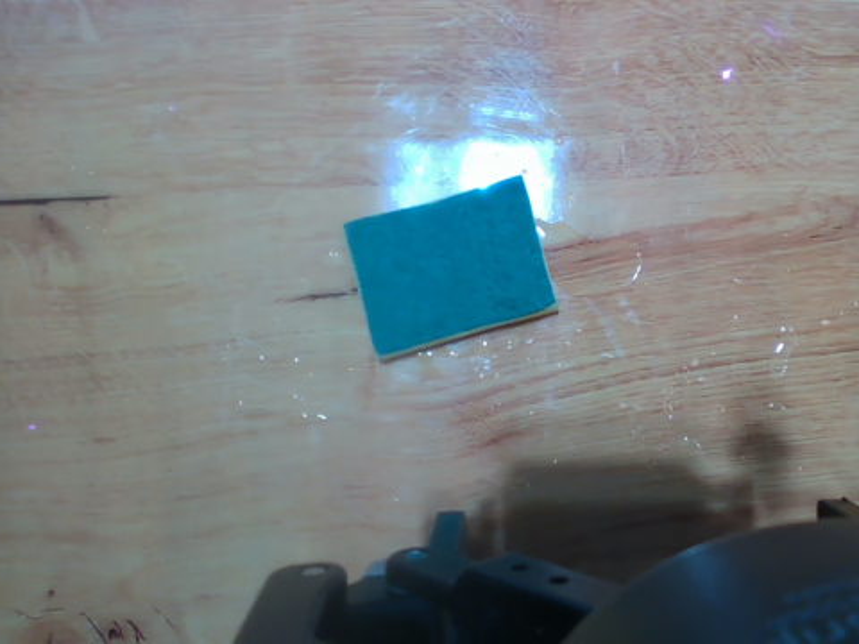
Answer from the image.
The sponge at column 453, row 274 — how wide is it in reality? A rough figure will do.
around 92 millimeters
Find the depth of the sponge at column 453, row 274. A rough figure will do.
around 402 millimeters
